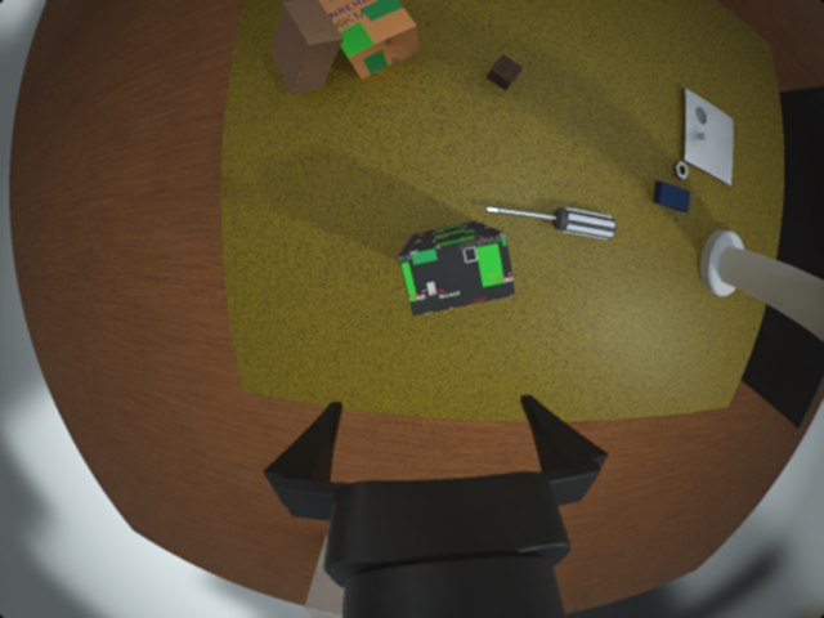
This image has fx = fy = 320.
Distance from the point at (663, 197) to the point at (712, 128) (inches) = 5.9
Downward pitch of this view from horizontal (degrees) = 71
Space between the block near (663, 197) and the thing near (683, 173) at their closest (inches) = 0.5
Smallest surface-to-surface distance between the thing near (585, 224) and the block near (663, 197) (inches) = 2.7
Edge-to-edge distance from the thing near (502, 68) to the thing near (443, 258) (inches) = 5.6
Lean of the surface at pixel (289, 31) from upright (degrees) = 36
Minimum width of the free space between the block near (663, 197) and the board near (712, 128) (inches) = 1.5
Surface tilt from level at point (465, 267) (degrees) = 0
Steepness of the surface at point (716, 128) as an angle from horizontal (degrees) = 0
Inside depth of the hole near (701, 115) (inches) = 0.3
